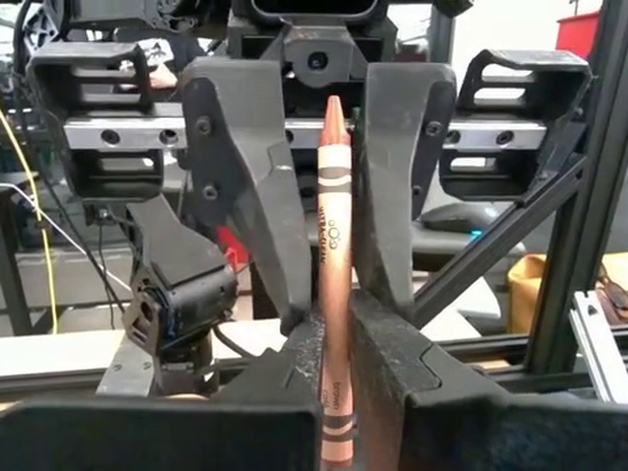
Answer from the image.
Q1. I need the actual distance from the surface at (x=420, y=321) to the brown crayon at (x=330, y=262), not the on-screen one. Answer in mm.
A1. Around 304 mm.

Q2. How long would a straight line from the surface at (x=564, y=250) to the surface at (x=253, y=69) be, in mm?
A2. They're about 358 mm apart.

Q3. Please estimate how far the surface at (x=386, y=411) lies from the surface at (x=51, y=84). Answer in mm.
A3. Around 140 mm, point to point.

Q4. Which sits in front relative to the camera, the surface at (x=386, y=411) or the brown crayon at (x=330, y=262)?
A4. The closer one is the surface at (x=386, y=411).

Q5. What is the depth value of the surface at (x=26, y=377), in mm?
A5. Roughly 403 mm.

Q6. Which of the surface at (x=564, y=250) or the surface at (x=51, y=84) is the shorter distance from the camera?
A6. The surface at (x=51, y=84) sits closer.

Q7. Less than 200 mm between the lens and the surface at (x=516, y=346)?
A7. Nope.

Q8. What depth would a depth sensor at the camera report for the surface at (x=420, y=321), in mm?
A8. Its depth is about 381 mm.

